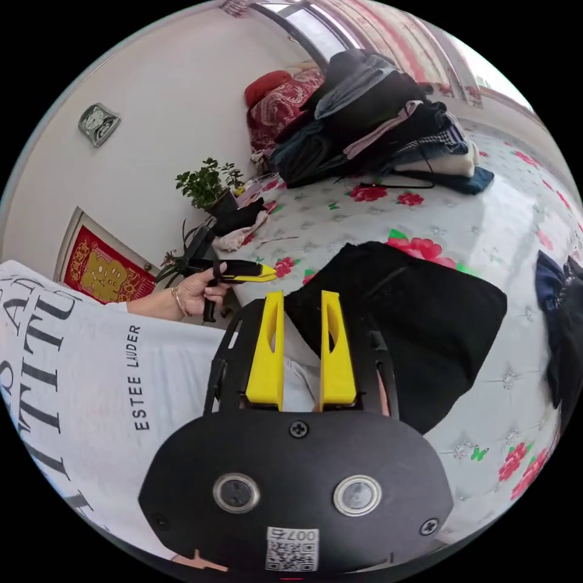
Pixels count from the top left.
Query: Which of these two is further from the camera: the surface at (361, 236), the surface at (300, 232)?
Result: Farther: the surface at (300, 232)
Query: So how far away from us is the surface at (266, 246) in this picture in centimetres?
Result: The surface at (266, 246) sits about 63.2 cm away.
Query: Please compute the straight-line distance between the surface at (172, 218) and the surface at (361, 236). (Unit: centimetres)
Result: Straight line: 150.6 cm.
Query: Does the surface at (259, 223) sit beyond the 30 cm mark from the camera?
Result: Yep
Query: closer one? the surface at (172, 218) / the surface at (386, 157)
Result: The surface at (386, 157), I think.
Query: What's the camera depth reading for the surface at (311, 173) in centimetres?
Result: Roughly 69.3 cm from the viewpoint.
